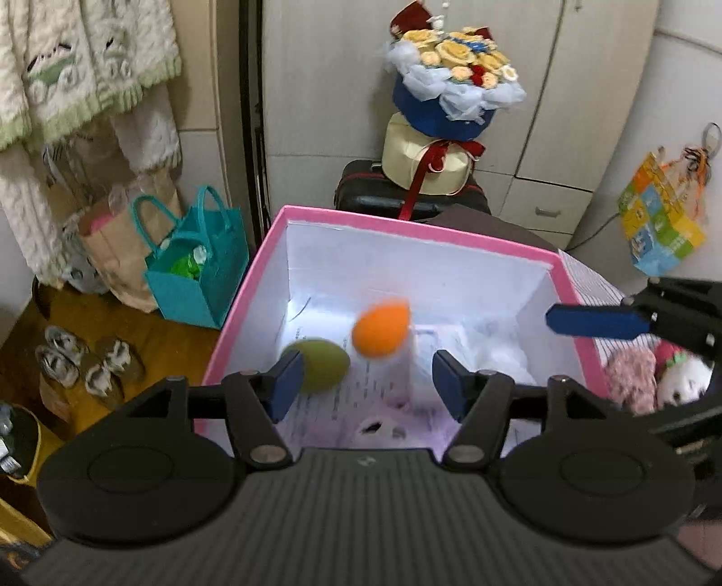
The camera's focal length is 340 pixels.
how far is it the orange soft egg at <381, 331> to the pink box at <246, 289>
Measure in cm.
11.1 cm

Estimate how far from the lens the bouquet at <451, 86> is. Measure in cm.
45.7 cm

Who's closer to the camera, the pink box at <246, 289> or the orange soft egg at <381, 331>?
the pink box

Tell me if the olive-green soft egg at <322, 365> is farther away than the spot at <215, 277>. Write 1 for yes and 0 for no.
0

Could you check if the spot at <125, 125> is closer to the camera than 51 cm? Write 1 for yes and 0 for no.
0

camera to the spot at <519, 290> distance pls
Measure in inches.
9.5 in

